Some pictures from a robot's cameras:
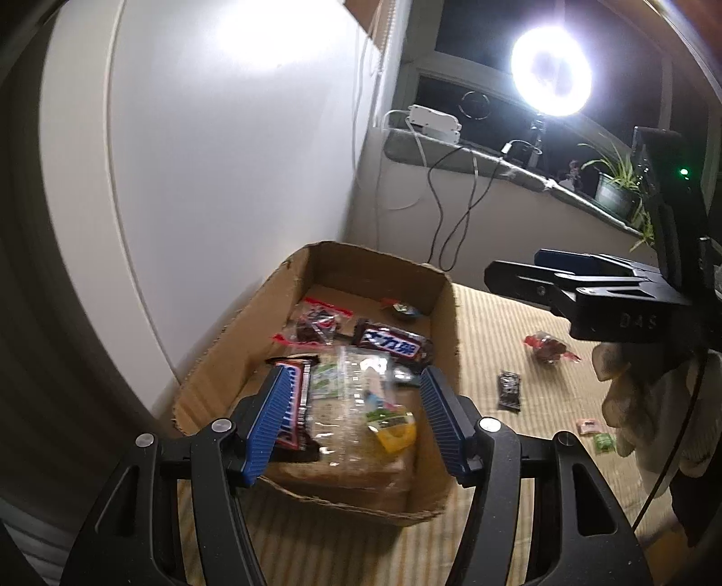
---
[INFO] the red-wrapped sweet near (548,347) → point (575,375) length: 3.1 in
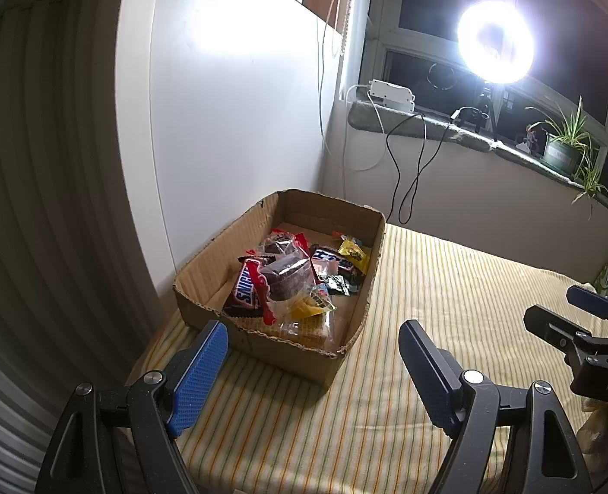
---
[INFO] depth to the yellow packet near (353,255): 13.0 in
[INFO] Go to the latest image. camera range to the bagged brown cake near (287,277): 8.2 in
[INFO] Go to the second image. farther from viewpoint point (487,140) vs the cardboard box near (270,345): Point (487,140)
